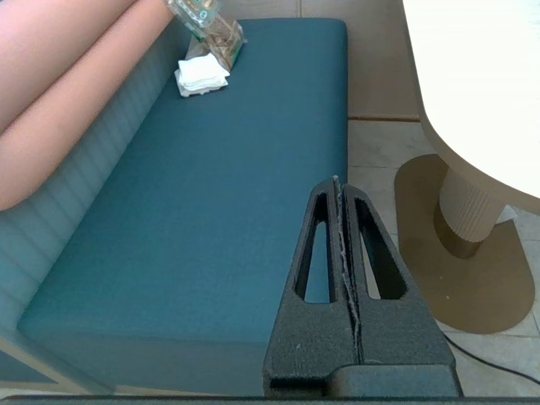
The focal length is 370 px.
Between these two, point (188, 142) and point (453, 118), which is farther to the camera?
point (188, 142)

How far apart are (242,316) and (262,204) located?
0.780ft

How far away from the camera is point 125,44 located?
2.701 feet

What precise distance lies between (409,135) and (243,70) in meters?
0.826

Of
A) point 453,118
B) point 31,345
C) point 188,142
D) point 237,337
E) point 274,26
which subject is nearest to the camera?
point 453,118

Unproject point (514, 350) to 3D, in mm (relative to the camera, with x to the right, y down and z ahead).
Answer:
(659, 398, 921)

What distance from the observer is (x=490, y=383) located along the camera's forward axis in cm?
87.2

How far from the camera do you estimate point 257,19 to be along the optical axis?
56.76 inches

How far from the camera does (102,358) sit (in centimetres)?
72.2

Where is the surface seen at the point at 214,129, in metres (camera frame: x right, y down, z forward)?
(-0.136, -0.185, 0.944)

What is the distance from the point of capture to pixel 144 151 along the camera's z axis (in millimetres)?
909

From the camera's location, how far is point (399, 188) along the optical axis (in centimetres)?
131.5

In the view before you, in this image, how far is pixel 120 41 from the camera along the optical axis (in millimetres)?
809

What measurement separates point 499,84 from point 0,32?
2.316 ft

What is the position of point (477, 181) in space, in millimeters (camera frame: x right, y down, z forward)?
(208, -21, 351)

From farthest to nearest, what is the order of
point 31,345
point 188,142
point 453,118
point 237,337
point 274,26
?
point 274,26 > point 188,142 > point 31,345 > point 237,337 > point 453,118

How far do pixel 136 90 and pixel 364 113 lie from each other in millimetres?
1080

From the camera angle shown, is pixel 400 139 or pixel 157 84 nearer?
pixel 157 84

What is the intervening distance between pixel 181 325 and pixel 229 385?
0.243 meters

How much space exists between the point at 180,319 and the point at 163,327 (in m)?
0.029

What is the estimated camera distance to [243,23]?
138.0cm

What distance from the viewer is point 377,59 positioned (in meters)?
1.507

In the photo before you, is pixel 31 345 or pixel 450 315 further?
pixel 450 315
